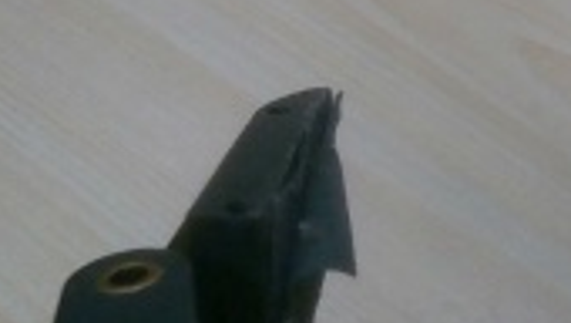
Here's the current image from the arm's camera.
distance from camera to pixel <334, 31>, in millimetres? The camera is 225mm from pixel <334, 31>.
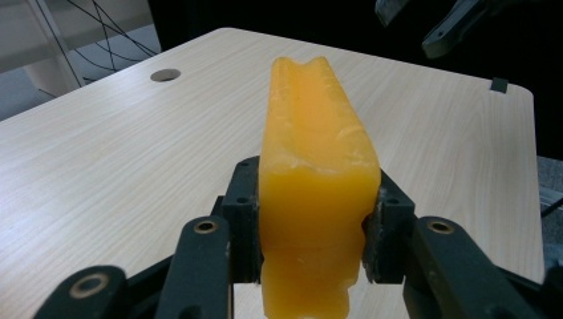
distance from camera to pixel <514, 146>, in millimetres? The camera is 333mm from pixel <514, 146>.
